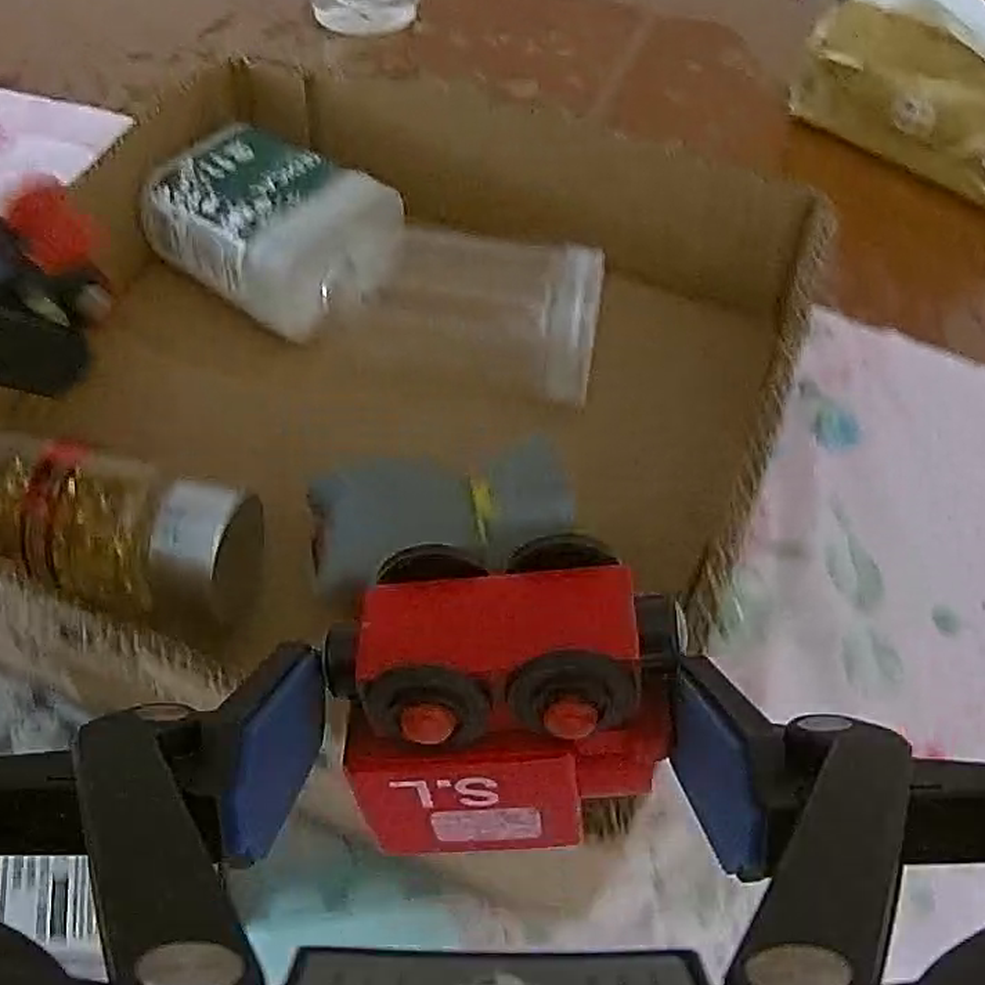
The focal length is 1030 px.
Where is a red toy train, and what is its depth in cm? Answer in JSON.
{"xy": [512, 697], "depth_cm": 12.6}
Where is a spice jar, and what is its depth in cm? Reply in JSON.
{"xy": [134, 542], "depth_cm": 26.2}
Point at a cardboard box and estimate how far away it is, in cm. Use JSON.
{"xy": [711, 248], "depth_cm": 37.7}
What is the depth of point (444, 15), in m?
0.557
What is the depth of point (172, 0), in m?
0.568
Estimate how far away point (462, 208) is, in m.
0.407
